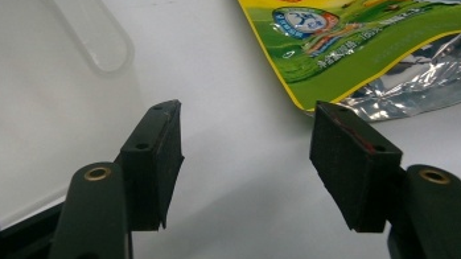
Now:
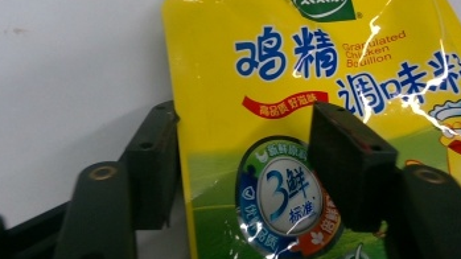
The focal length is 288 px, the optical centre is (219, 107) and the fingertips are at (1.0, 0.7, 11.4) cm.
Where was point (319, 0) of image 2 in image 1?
out of view
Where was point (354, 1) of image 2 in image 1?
out of view
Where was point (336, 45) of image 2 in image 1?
out of view
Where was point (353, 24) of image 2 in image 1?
out of view
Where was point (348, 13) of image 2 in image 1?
out of view
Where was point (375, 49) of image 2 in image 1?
out of view
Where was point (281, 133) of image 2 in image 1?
[296, 5]
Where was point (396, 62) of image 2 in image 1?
out of view
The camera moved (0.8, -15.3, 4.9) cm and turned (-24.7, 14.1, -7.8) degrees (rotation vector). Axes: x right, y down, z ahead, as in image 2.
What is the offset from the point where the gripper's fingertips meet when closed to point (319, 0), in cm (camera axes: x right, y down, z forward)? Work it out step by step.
Match in image 1: out of view, so can't triangulate
Depth by eye ≈ 12.7 cm
Right of the camera = (x − centre x) × depth / focal length = (319 − 219) × 12.7 / 288 = 4.4 cm
Down from the camera = (y − centre y) × depth / focal length = (0 − 107) × 12.7 / 288 = -4.7 cm
From the fingertips = (right, down, depth) − fingertips = (4.4, -4.7, 12.7) − (1.0, 0.7, 11.4) = (3.4, -5.4, 1.3) cm
If I closed now, would that point be between the fingertips? no
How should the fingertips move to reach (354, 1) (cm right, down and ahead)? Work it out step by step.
Match in image 1: out of view, so can't triangulate
Depth by eye ≈ 13.1 cm
Right of the camera = (x − centre x) × depth / focal length = (354 − 219) × 13.1 / 288 = 6.1 cm
Down from the camera = (y − centre y) × depth / focal length = (1 − 107) × 13.1 / 288 = -4.8 cm
From the fingertips = (right, down, depth) − fingertips = (6.1, -4.8, 13.1) − (1.0, 0.7, 11.4) = (5.1, -5.5, 1.7) cm
If I closed now, would that point be between the fingertips? no
